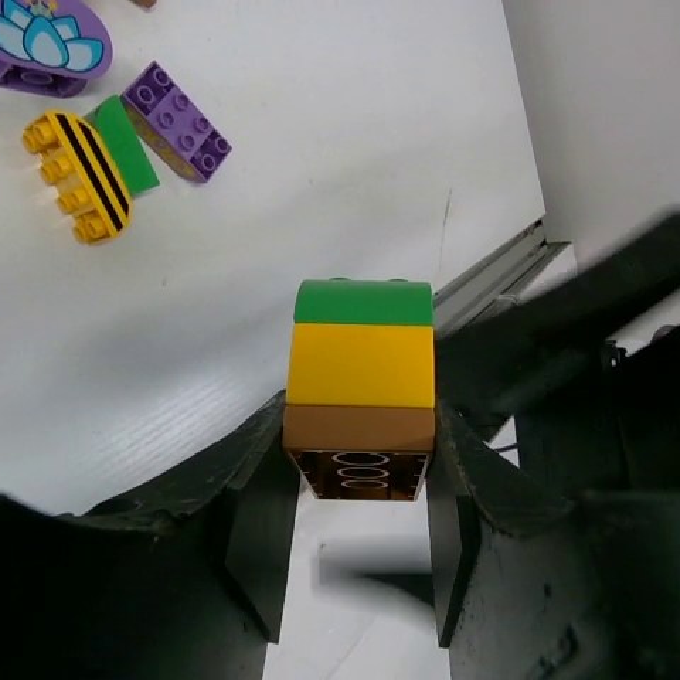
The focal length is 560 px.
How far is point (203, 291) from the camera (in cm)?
35.1
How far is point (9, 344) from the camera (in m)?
0.269
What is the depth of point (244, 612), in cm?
8.7
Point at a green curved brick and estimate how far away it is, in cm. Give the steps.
Position in the image: (339, 301)
Endpoints: (296, 300), (432, 304)
Apparent size = sqrt((432 - 296)^2 + (304 - 300)^2) = 136 px
Real size: about 3.2 cm
Depth = focal length * real size / apparent size = 560 * 3.2 / 136 = 13.2 cm
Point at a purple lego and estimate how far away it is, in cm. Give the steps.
Position in the image: (169, 123)
Endpoints: (152, 146), (195, 108)
Apparent size = sqrt((195 - 152)^2 + (146 - 108)^2) = 57 px
Real size: about 3.4 cm
Depth = focal length * real size / apparent size = 560 * 3.4 / 57 = 33.4 cm
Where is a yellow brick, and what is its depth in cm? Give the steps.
Position in the image: (352, 364)
Endpoints: (291, 363), (434, 367)
Apparent size = sqrt((434 - 291)^2 + (367 - 363)^2) = 143 px
Real size: about 3.1 cm
Depth = focal length * real size / apparent size = 560 * 3.1 / 143 = 12.1 cm
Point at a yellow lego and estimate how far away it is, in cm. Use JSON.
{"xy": [94, 194], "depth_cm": 27.1}
